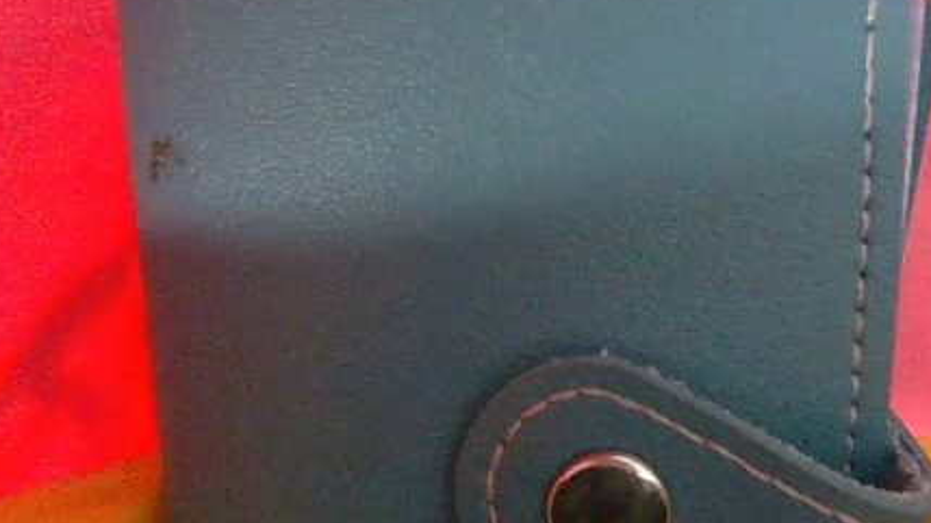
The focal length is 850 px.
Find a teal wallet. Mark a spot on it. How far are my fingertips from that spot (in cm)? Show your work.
Where the fingertips would meet: at (533, 480), depth ≈ 9.3 cm
Teal wallet: at (528, 135), depth ≈ 6.7 cm
Ahead = object depth − fingertip depth = 6.7 − 9.3 = -2.6 cm
Right of the fingertips ≈ -0.1 cm
Down from the fingertips ≈ -3.7 cm
Straight-line distance = √(ahead² + right² + down²) = √((-2.6)² + (-0.1)² + (-3.7)²) = 4.5 cm
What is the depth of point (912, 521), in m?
0.067
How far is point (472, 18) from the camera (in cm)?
6.6
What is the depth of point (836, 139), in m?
0.068
